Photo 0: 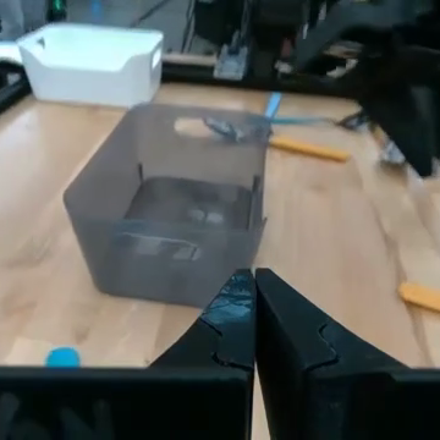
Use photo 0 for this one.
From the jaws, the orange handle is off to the right as seen in the photo.
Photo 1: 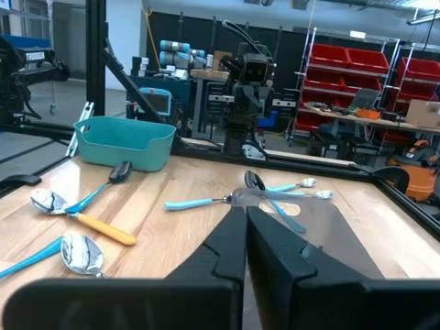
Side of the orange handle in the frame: left.
